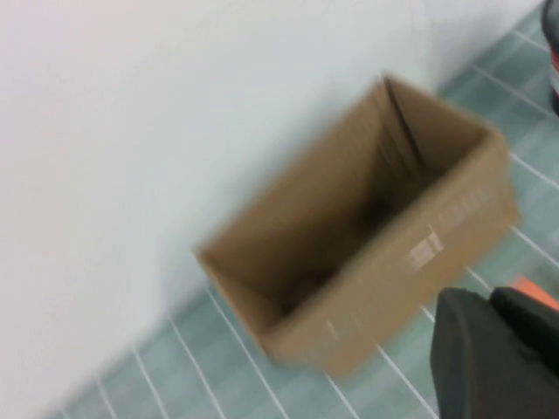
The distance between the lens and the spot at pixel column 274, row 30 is 0.387 metres.
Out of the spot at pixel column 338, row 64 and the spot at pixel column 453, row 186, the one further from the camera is the spot at pixel column 338, row 64.
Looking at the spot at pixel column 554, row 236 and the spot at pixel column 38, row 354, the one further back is the spot at pixel column 38, row 354.
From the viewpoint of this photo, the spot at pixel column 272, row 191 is 0.397 metres away.
